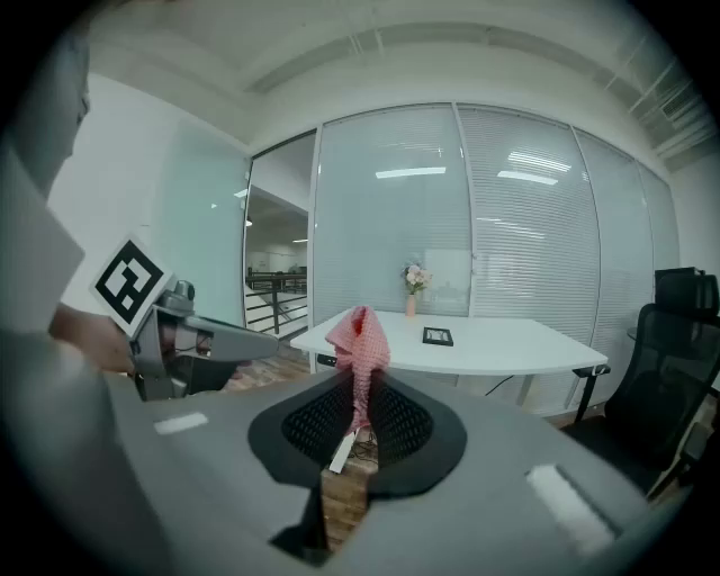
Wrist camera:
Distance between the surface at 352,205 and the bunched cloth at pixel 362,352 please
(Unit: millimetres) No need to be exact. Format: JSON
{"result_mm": 1164}
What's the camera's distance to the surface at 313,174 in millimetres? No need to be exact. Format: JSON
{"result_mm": 1180}
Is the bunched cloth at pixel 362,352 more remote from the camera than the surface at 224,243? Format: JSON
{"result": false}
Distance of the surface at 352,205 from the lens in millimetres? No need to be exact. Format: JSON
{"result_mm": 1104}
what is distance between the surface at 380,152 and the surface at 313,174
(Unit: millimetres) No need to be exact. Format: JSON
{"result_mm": 546}
